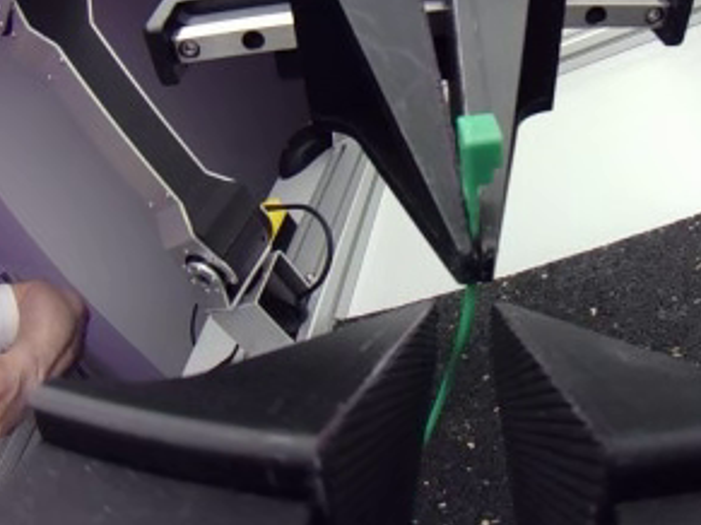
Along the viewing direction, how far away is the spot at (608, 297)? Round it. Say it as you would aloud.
thirty-four centimetres

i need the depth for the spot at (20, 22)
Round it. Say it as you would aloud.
thirty-five centimetres

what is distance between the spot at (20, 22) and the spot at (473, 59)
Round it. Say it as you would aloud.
forty-one centimetres

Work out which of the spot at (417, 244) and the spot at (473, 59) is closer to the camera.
the spot at (473, 59)

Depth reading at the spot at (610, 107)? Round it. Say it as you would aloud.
fifty-two centimetres

